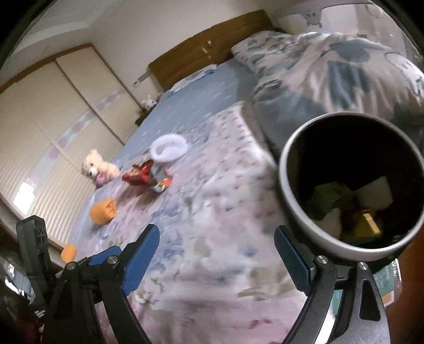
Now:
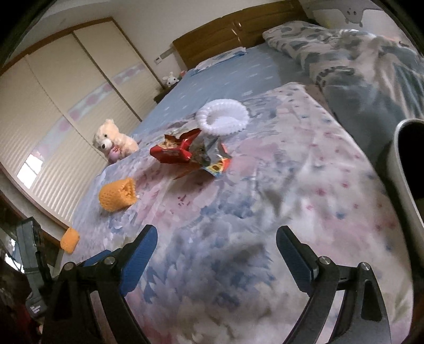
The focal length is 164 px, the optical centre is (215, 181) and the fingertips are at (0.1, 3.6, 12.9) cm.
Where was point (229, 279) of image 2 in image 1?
[162, 254]
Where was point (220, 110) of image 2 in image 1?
[164, 144]
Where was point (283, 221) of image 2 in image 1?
[191, 216]
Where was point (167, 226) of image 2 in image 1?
[134, 228]
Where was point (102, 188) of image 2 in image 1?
[92, 208]
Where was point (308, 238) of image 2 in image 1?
[204, 225]
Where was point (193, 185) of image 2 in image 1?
[150, 199]
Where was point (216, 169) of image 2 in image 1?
[160, 187]
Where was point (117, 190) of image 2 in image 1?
[102, 208]
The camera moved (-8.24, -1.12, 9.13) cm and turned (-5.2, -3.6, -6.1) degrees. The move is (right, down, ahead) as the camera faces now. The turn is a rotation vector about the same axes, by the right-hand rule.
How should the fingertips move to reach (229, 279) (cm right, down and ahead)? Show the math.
In image 1: (162, 254)
Lens distortion: too large to triangulate
Depth by eye ≈ 12.3 cm
Right of the camera ≈ 1.2 cm
Down from the camera ≈ 8.5 cm
Offset = (right, down, depth) - fingertips = (1.2, 8.5, 12.3) - (0.1, 3.6, 12.9) = (1.1, 4.9, -0.6) cm
Would closing now pinch that exact spot? no
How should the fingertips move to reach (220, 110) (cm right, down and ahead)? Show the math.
In image 1: (164, 144)
Lens distortion: too large to triangulate
Depth by eye ≈ 23.3 cm
Right of the camera ≈ 0.7 cm
Down from the camera ≈ -10.9 cm
Offset = (right, down, depth) - fingertips = (0.7, -10.9, 23.3) - (0.1, 3.6, 12.9) = (0.6, -14.5, 10.4) cm
Would closing now pinch that exact spot? no
